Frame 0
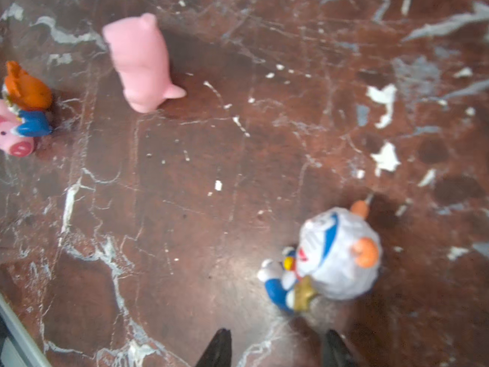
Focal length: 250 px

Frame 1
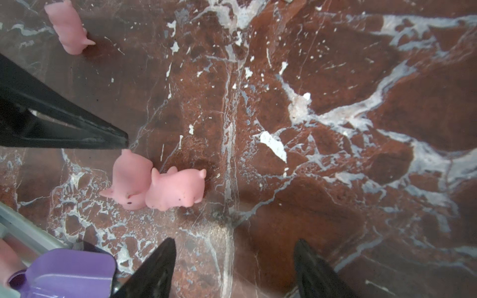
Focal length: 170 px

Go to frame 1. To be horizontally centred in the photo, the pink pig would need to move right.
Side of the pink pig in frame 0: left.
